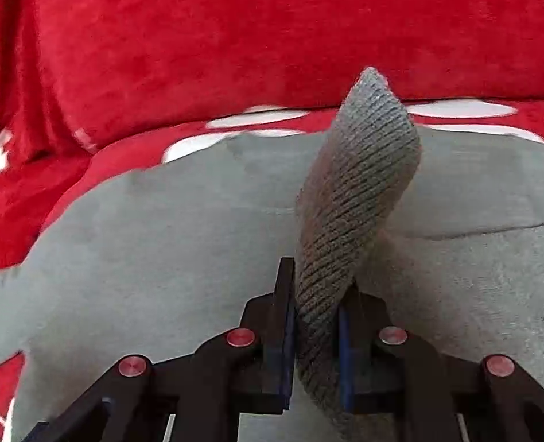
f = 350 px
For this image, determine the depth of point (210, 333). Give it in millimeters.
199
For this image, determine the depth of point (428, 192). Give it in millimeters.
213
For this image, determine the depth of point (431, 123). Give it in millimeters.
265
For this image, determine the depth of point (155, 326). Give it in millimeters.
210
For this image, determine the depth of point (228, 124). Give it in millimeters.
337
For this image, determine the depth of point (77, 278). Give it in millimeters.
250
